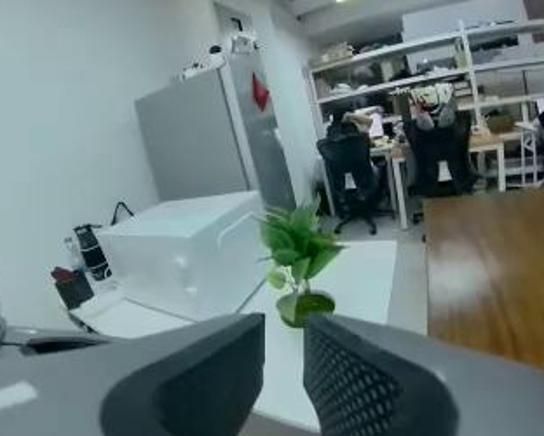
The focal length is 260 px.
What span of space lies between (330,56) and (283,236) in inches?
118.52

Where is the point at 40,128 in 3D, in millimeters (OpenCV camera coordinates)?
(-948, -333, 840)

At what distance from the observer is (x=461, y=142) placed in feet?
5.073

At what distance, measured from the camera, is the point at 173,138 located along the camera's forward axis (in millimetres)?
1095

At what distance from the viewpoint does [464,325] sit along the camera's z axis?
439 mm

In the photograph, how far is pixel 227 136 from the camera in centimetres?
100.6

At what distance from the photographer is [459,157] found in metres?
1.614

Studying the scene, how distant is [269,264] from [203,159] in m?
0.572

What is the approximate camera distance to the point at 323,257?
1.283 feet

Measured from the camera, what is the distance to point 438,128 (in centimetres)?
151.2

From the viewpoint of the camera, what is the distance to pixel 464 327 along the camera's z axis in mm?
436

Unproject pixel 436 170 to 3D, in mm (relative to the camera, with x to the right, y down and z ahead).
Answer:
(1233, -334, 1739)

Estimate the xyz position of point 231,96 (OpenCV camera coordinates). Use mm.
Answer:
(-162, -464, 941)

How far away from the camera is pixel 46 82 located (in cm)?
82.6
